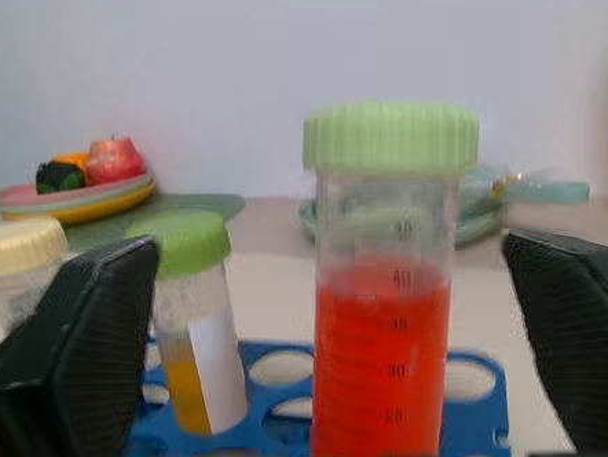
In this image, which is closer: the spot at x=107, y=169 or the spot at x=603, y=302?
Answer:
The spot at x=603, y=302
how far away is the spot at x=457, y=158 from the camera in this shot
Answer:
Approx. 10.0 centimeters
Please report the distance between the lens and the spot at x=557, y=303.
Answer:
Approx. 8.6 centimeters
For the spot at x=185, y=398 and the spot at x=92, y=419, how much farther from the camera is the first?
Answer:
Approx. 11.5 centimeters
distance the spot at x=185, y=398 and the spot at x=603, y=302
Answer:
Approx. 14.4 centimeters
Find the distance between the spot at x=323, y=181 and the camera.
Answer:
Approx. 11.2 centimeters
